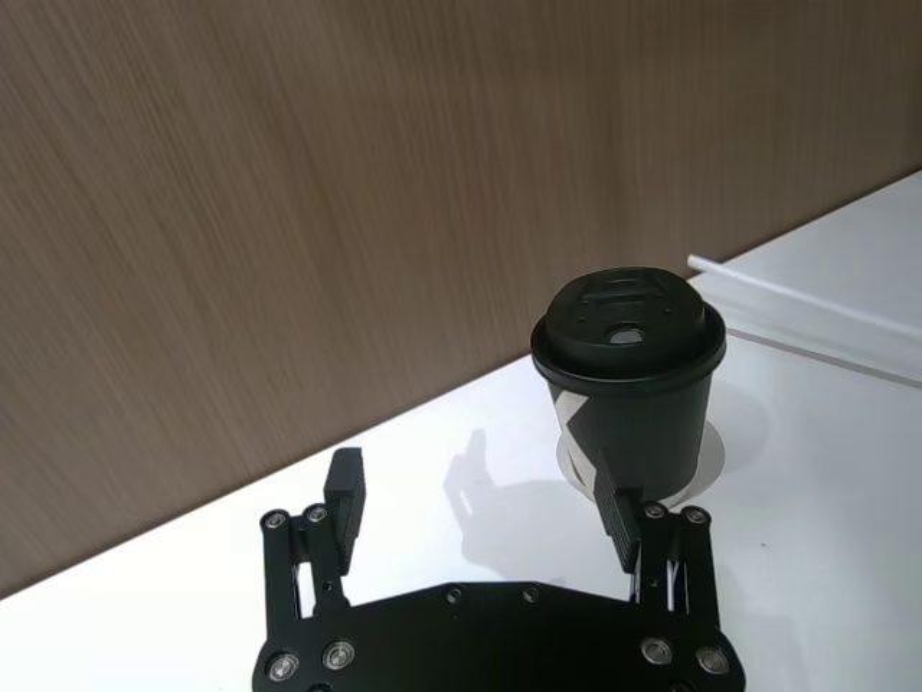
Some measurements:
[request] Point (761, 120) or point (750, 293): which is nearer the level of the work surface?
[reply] point (750, 293)
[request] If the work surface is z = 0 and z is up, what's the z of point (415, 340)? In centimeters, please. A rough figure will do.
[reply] 5 cm
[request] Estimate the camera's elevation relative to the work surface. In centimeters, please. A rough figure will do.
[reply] 23 cm
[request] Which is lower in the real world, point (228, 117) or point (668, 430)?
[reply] point (668, 430)
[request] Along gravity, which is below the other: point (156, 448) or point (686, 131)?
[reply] point (156, 448)
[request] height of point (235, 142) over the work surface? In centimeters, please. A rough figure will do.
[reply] 20 cm
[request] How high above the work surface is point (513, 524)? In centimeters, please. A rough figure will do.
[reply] 0 cm
